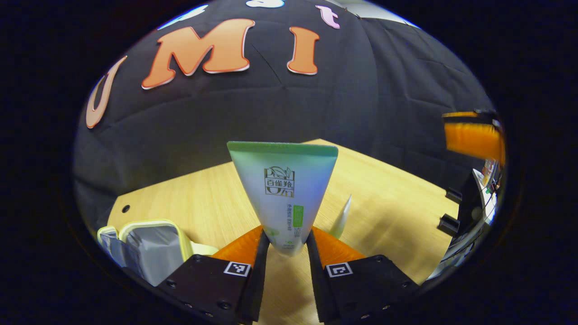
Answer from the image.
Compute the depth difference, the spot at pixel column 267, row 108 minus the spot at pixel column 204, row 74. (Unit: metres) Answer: 0.216 m
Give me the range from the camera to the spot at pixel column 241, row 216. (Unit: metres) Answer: 0.295 m
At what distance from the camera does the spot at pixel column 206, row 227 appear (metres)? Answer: 0.253 m
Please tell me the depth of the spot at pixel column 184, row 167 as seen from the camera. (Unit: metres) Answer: 0.455 m
